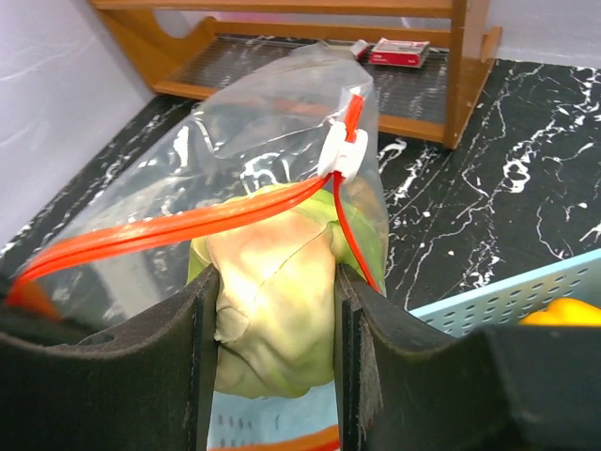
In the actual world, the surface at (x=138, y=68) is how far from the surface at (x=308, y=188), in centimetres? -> ~55.5 centimeters
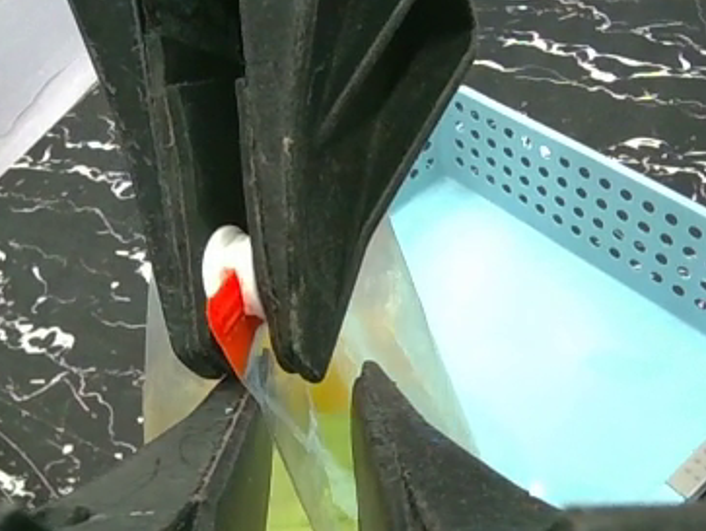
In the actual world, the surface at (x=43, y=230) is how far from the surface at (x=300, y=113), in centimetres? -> ~56.0 centimeters
